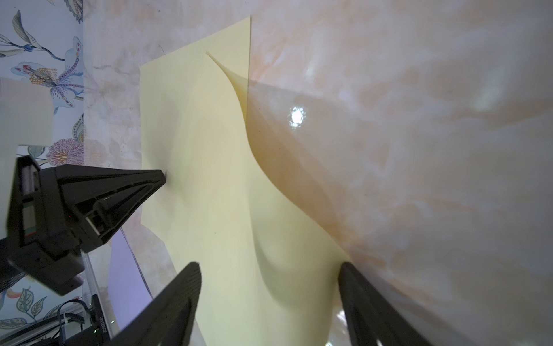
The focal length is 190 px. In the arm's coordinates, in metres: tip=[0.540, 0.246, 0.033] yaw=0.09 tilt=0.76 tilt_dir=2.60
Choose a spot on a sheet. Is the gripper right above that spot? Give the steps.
Sheet: pixel (223, 220)
Going straight down, the gripper lands at: (295, 258)
Error right in the image ≈ -0.062 m
Error up in the image ≈ 0.010 m
Image right, in the arm's axes = (cos(yaw), sin(yaw)) = (cos(0.09), sin(0.09)) = (0.996, 0.090)
Image up, in the arm's axes = (-sin(yaw), cos(yaw)) = (-0.090, 0.996)
Move = error right · image right + error up · image up = -0.062 · (0.996, 0.090) + 0.010 · (-0.090, 0.996) = (-0.063, 0.004) m
New position = tip + move = (0.540, 0.246) + (-0.063, 0.004) = (0.477, 0.250) m
Length of the move = √((-0.063)² + 0.004²) = 0.063 m
Lined up (within 0.02 m)? 0.063 ≥ 0.02, so no
